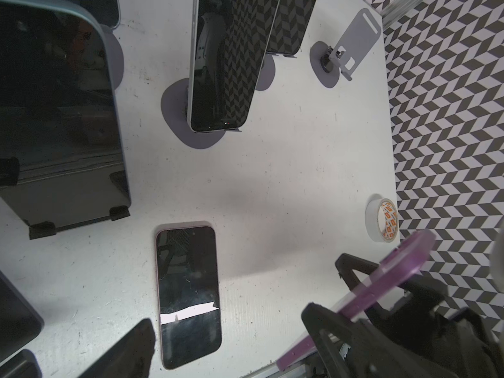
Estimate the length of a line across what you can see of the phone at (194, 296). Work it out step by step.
Actual span: about 7.1 cm
Opposite edges: (158, 299), (218, 295)
Span in the image = sqrt((218 - 158)^2 + (299 - 295)^2) = 60 px
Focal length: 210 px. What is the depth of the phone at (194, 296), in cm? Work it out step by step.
Distance from the camera = focal length * actual span / span in the image = 210 * 7.1 / 60 = 24.9 cm
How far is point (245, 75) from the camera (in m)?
0.211
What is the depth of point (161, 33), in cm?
27.2
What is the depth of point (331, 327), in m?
0.126
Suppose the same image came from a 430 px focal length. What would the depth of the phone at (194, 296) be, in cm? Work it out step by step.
Distance from the camera = focal length * actual span / span in the image = 430 * 7.1 / 60 = 50.9 cm
